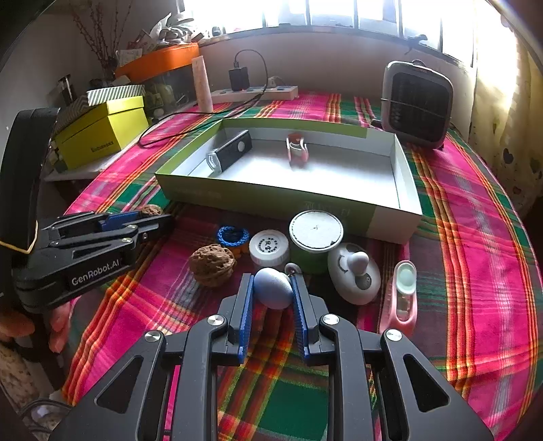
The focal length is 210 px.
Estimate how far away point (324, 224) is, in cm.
13.0
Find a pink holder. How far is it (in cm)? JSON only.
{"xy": [402, 302], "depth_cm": 9.9}
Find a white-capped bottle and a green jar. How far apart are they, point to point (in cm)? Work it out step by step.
White-capped bottle: at (268, 248), depth ≈ 13.7 cm
Green jar: at (316, 234), depth ≈ 12.5 cm
Gap in the image plane ≈ 3.0 cm
Depth gap = 13.7 − 12.5 = 1.2 cm
Distance = √(gap in the image plane² + depth gap²) = √(3.0² + 1.2²) = 3.2 cm
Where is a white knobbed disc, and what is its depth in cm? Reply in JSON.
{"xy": [355, 275], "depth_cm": 11.5}
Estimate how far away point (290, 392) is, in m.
0.091
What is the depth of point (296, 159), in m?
0.236
